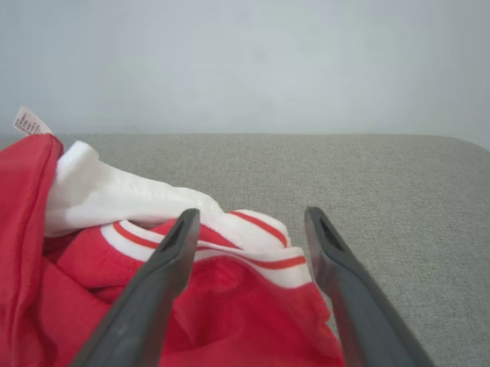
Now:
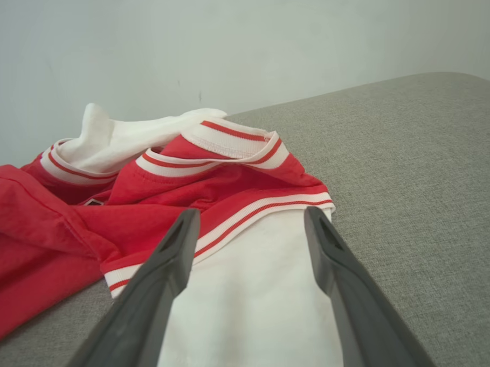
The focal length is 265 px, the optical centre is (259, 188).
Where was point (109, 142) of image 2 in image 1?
moved
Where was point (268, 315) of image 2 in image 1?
out of view
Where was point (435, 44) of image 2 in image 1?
[465, 101]
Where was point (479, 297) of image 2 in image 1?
out of view
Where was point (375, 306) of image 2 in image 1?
on the gripper
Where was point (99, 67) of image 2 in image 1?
[73, 30]
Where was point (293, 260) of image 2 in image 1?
out of view
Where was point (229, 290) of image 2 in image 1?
out of view
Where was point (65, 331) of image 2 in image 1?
out of view
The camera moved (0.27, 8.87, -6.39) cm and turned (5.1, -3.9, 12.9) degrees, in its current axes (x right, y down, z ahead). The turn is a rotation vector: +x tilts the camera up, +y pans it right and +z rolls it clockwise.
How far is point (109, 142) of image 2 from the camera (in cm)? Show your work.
Same point in image 1: it moved, so can't triangulate
Estimated depth ≈ 20.8 cm
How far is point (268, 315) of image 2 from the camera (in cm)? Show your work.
Same point in image 1: out of view, so can't triangulate
Estimated depth ≈ 14.2 cm
